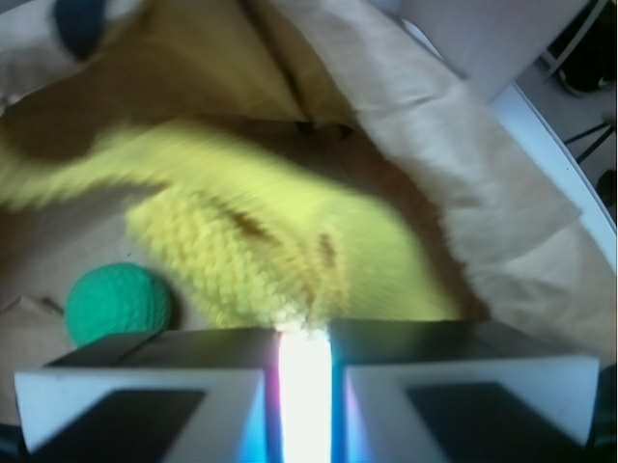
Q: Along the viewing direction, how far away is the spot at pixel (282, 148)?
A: 150 mm
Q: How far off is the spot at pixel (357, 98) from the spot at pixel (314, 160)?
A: 98 mm
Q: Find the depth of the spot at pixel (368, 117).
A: 54 mm
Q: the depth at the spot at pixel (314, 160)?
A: 151 mm
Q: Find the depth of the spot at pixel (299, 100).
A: 90 mm
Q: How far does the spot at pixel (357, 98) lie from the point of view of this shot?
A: 53 mm
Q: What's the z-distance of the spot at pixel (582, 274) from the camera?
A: 55 mm
